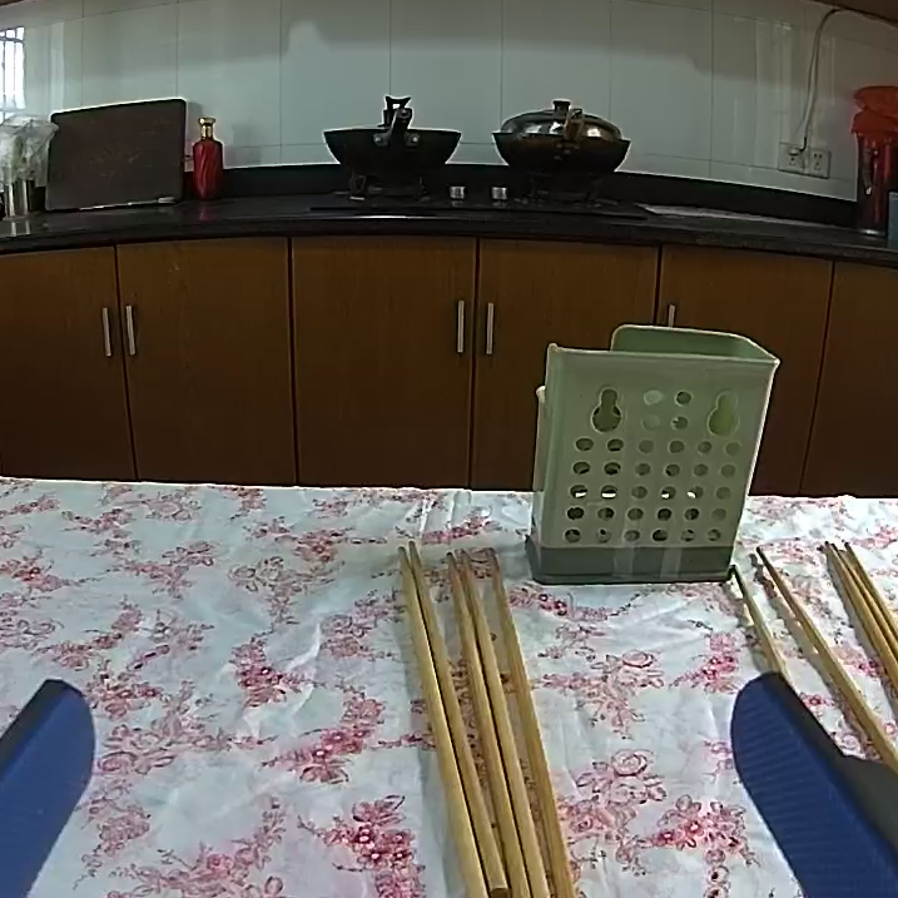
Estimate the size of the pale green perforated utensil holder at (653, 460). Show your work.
True size ≈ 15.3 cm
Edges: (643, 582), (663, 326)
Size in pixels = √((663 − 643)² + (582 − 326)²) = 257 px
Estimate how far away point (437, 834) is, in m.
0.267
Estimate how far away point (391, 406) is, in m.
1.579
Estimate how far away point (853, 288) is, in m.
1.449
